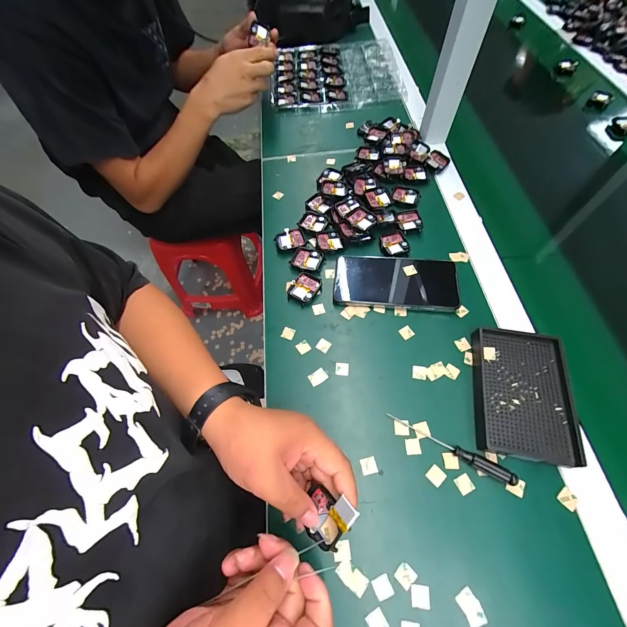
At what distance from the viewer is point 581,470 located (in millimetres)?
300

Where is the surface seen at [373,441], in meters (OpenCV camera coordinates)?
(0.065, 0.140, 0.324)

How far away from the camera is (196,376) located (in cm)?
31.4

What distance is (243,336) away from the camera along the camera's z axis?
1176 mm

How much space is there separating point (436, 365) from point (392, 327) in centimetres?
7.0

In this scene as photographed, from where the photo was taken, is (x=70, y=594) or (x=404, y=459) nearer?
(x=70, y=594)

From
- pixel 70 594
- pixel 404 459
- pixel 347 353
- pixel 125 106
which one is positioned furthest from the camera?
pixel 125 106

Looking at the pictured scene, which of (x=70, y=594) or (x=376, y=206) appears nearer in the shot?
(x=70, y=594)

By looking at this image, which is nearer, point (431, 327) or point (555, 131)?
point (431, 327)

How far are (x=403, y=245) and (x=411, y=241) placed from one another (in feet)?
0.055

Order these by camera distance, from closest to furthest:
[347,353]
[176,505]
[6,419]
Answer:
[6,419] < [176,505] < [347,353]

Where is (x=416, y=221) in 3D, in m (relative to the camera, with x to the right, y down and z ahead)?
(0.157, -0.140, 0.454)

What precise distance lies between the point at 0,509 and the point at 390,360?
0.334 metres

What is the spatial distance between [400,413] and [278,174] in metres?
0.448

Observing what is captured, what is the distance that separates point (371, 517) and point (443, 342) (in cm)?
21.0

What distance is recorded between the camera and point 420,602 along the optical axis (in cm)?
26.0

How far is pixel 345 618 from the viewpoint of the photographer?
0.259 m

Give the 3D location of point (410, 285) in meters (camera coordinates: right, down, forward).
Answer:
(0.131, -0.037, 0.401)

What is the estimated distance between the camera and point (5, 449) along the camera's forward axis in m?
0.152

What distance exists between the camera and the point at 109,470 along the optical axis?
0.197m

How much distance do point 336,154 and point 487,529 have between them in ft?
1.908

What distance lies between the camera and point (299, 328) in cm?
39.2

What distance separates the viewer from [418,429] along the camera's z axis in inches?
12.85
